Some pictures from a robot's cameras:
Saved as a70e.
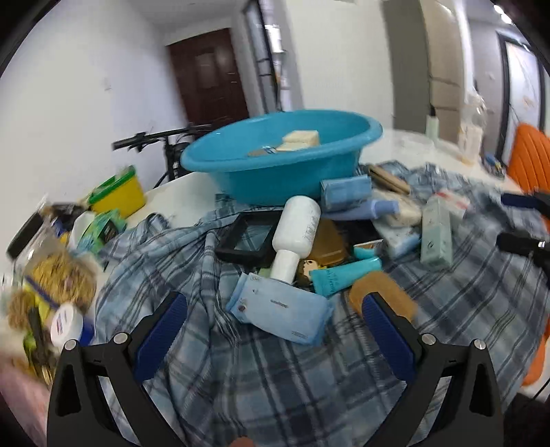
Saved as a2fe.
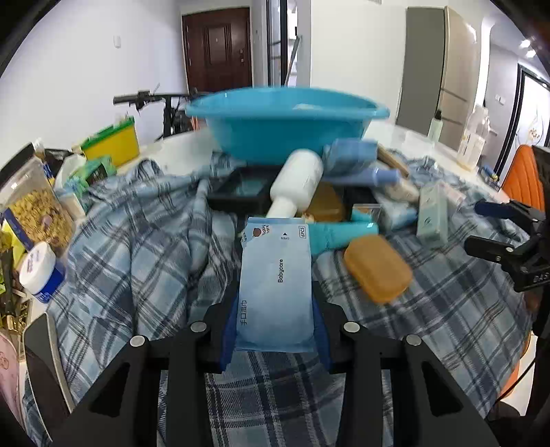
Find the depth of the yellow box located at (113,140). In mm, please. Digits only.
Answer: 314
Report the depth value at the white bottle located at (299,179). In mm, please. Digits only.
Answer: 187
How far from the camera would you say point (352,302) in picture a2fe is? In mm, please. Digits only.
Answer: 152
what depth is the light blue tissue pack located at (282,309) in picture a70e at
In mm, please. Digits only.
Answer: 164
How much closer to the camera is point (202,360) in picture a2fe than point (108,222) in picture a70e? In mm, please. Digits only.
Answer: 252
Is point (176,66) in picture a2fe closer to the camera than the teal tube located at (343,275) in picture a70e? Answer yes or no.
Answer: no
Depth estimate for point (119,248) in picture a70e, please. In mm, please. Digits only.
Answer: 261
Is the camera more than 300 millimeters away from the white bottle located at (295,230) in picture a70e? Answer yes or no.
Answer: no
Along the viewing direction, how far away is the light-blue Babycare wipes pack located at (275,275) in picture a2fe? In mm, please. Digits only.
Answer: 112
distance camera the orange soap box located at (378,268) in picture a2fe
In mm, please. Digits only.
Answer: 150
